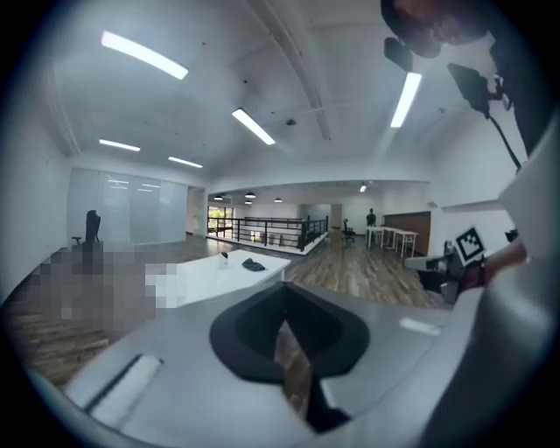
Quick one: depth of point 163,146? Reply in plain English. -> The depth of point 163,146 is 3.3 m.
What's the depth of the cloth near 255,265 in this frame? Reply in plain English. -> The cloth near 255,265 lies at roughly 0.8 m from the camera.
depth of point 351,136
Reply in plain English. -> Looking through the camera, point 351,136 is about 2.8 m away.
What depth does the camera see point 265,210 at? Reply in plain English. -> The depth of point 265,210 is 5.9 m.
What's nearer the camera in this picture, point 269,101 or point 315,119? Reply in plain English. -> Of point 269,101 and point 315,119, the one in front from the camera's view is point 269,101.
